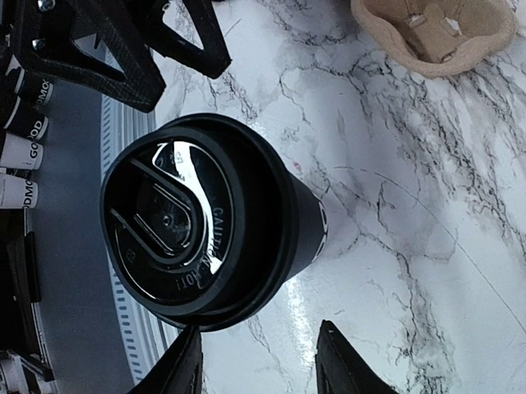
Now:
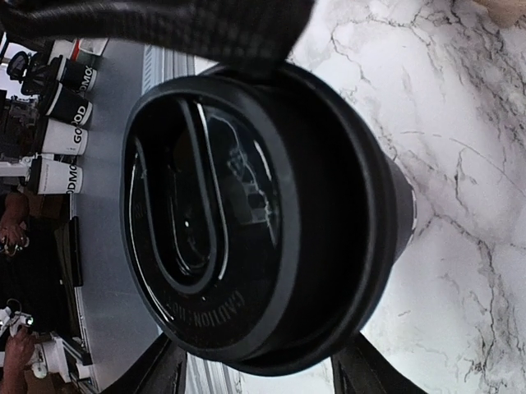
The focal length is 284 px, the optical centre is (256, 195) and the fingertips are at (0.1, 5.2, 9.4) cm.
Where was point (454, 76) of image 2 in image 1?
[381, 121]
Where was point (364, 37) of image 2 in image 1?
[308, 83]
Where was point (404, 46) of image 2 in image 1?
[341, 93]
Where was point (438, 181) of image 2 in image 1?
[363, 207]
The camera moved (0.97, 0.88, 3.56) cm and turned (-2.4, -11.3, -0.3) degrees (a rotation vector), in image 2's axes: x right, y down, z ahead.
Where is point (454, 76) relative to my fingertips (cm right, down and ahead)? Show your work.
Same point in image 1: (381, 121)
Lens distortion: too large to triangulate
Depth by eye: about 12.6 cm
Right of the camera: about 11.5 cm
Down from the camera: about -6.9 cm
From the fingertips = (right, down, depth) - fingertips = (11.5, -6.9, 12.6) - (0.1, 5.2, 9.4) = (11.4, -12.1, 3.2) cm
Between the fingers? no
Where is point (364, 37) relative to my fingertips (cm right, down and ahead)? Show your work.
Same point in image 1: (308, 83)
Lens distortion: too large to triangulate
Depth by eye: about 16.5 cm
Right of the camera: about 7.5 cm
Down from the camera: about -10.9 cm
From the fingertips = (right, down, depth) - fingertips = (7.5, -10.9, 16.5) - (0.1, 5.2, 9.4) = (7.4, -16.1, 7.1) cm
Between the fingers? no
